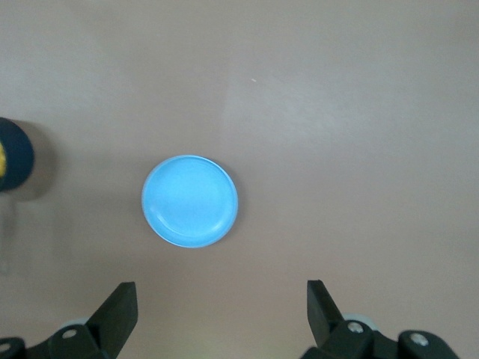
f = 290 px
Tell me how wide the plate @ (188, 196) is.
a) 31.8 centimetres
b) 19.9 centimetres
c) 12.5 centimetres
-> b)
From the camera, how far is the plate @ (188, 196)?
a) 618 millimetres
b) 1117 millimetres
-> a)
